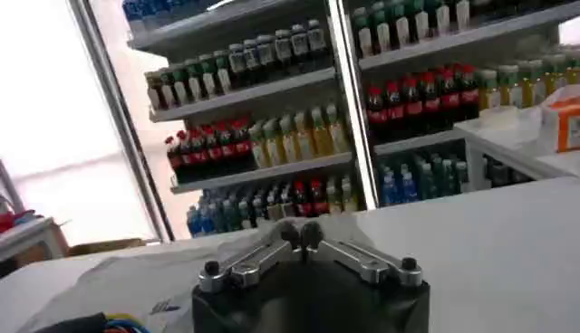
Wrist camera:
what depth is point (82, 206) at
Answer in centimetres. 246.3cm
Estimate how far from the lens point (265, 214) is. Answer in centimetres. 145.1cm
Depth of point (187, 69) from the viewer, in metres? 1.370m
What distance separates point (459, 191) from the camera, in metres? 1.249m
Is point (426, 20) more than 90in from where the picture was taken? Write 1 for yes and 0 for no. 0
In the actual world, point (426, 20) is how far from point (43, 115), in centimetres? 268.3cm
